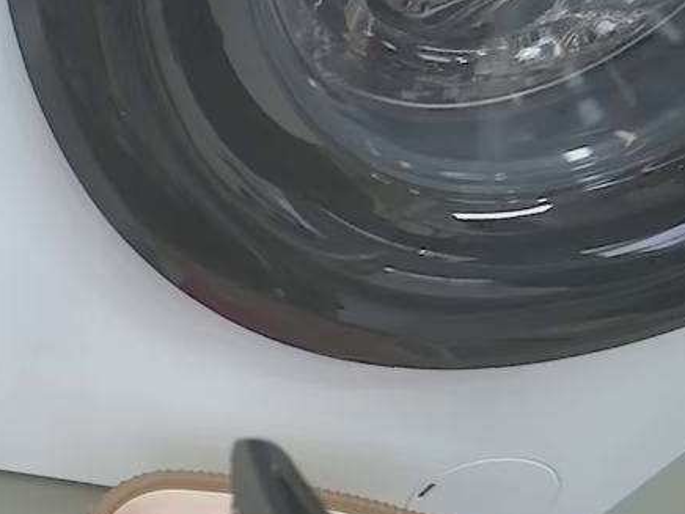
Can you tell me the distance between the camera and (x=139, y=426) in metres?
0.499

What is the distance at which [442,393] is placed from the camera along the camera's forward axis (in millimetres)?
525

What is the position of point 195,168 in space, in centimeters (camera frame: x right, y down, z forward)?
(-7.0, -4.4, 37.2)

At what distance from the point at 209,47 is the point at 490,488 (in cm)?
40.3

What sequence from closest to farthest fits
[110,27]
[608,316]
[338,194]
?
[110,27]
[338,194]
[608,316]

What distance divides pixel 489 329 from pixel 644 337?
92 mm

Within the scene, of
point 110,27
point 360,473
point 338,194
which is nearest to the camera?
point 110,27

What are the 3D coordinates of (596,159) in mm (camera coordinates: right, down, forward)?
(122, -48, 453)

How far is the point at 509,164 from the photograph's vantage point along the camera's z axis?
0.447 metres

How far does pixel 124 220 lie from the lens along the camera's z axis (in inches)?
14.83

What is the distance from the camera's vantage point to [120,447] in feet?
1.675

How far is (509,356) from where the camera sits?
48.0 cm

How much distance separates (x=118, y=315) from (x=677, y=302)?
30.3cm

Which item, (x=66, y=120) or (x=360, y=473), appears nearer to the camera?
(x=66, y=120)

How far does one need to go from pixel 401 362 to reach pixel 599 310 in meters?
0.105

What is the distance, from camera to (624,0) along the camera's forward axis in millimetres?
449

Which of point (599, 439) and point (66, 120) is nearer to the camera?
point (66, 120)

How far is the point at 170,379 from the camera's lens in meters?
0.477

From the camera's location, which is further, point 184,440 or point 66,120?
point 184,440

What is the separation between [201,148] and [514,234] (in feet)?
0.573

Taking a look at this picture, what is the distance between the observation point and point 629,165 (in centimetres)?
45.0

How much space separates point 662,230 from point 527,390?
5.40 inches

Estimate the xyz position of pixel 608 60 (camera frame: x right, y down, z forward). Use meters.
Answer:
(0.129, -0.098, 0.460)
